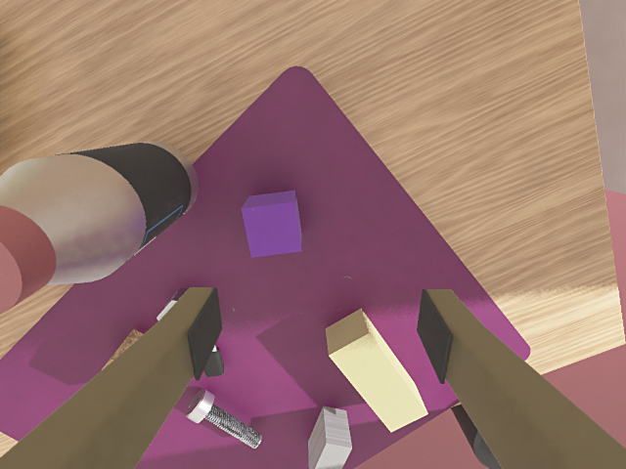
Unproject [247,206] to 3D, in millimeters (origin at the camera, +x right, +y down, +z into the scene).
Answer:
(-38, -16, 182)

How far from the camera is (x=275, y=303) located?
0.237m

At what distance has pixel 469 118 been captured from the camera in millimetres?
199

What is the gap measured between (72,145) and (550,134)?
302mm

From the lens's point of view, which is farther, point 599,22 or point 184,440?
point 599,22

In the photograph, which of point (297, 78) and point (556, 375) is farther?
point (556, 375)

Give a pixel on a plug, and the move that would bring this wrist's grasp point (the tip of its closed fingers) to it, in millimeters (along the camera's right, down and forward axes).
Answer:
(214, 363), offset (-78, 73, 129)

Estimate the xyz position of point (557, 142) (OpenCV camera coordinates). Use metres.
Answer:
(0.160, -0.060, 0.206)

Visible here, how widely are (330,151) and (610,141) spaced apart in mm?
474

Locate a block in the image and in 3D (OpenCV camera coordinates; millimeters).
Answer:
(374,370), at (44, 98, 225)

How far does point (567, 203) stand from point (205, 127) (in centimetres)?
25.0

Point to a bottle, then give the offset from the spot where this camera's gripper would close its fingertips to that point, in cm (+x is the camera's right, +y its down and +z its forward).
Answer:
[86, 213], offset (-7.9, -3.5, -0.8)

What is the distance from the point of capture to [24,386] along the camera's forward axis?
0.255m

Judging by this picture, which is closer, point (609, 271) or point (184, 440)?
point (609, 271)

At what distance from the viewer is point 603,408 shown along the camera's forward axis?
4.853 ft

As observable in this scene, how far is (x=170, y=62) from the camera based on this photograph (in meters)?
0.181

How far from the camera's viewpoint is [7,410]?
0.861 feet

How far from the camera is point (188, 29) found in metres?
0.176

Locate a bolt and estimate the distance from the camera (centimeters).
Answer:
(221,418), 25.6 centimeters

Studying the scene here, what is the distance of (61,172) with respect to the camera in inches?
4.27

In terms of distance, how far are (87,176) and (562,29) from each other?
257 millimetres

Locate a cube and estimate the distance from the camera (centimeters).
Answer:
[272,224], 18.3 centimeters
